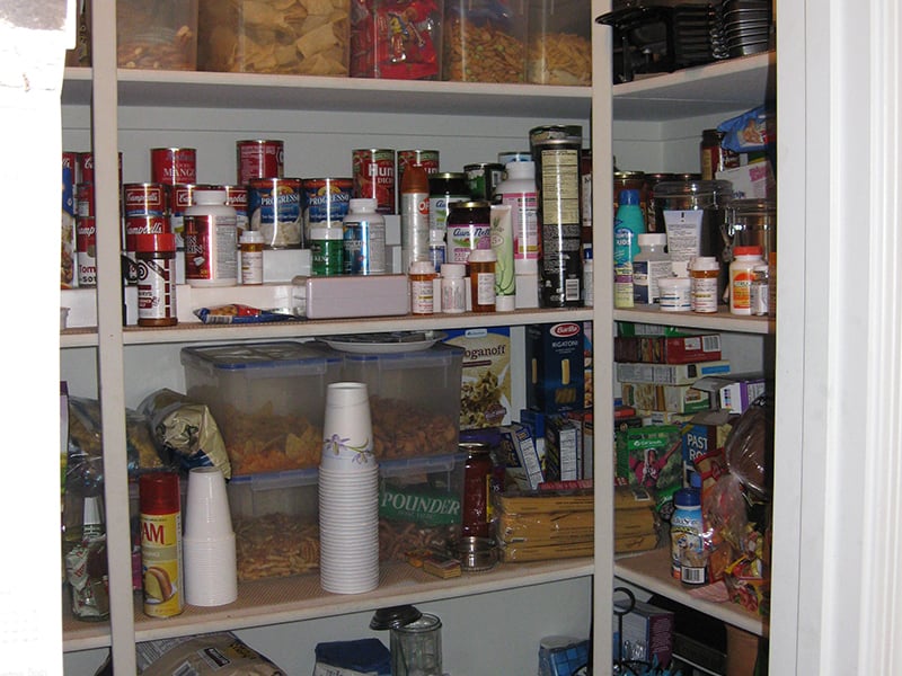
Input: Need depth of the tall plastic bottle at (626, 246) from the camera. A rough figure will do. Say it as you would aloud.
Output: two hundred twenty-two centimetres
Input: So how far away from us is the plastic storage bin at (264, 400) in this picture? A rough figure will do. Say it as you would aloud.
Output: two hundred sixteen centimetres
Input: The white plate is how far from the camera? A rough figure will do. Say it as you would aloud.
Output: two hundred twenty-five centimetres
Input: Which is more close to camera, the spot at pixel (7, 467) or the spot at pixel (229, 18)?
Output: the spot at pixel (7, 467)
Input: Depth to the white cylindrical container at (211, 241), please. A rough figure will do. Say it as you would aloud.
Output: two hundred nine centimetres
